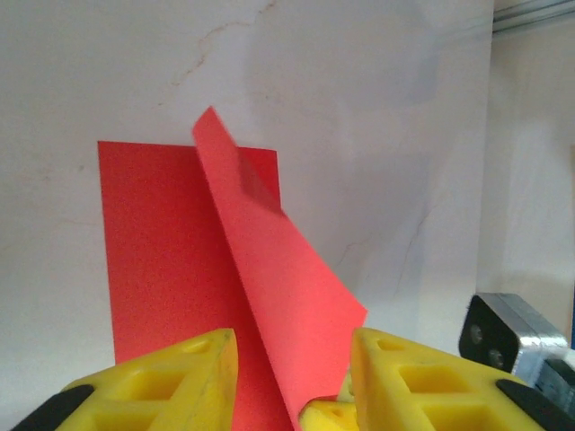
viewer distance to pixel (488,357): 17.5 centimetres
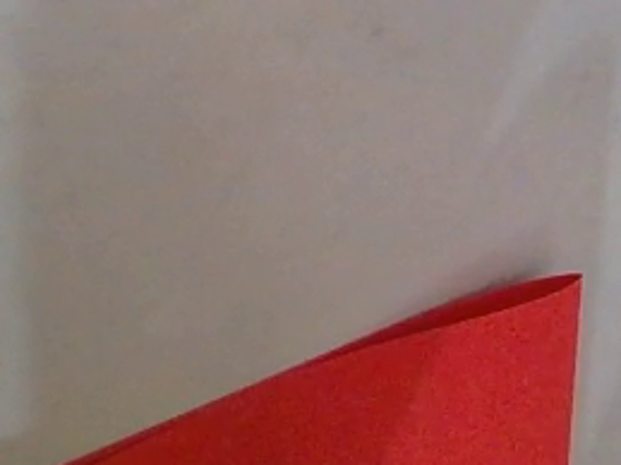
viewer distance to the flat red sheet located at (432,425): 10.0 centimetres
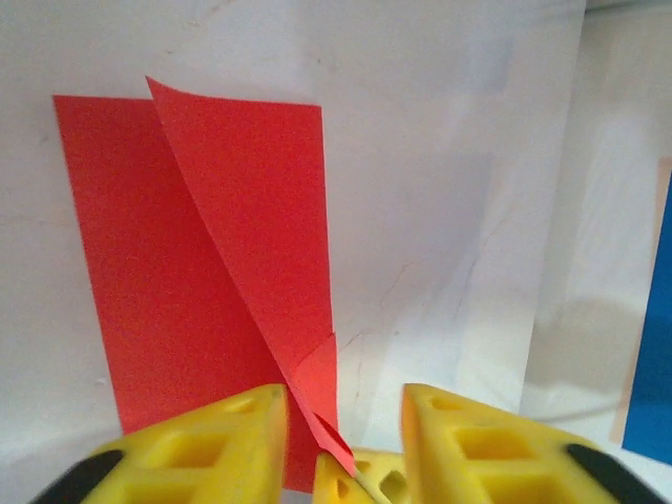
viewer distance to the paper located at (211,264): 13.4 centimetres
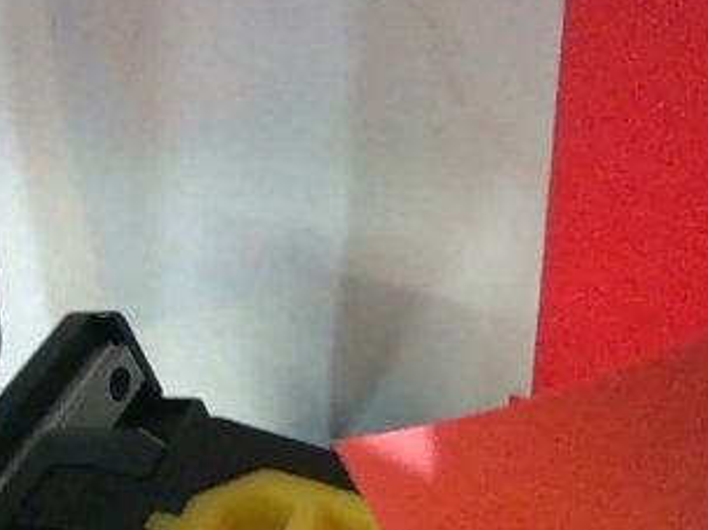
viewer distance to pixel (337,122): 15.7 centimetres
